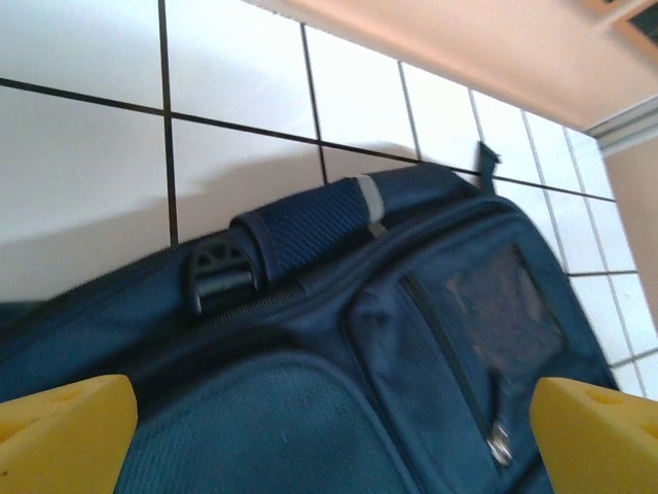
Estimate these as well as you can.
How far left/right must the TCP travel to sit in line with the carry handle near <308, 232>? (Unit: cm)
It comes to 1.1 centimeters to the left.
How far ahead of your fingertips is the carry handle near <308, 232>, counting only the way the gripper faces? (Unit: cm)
The carry handle near <308, 232> is 12.0 centimeters ahead.
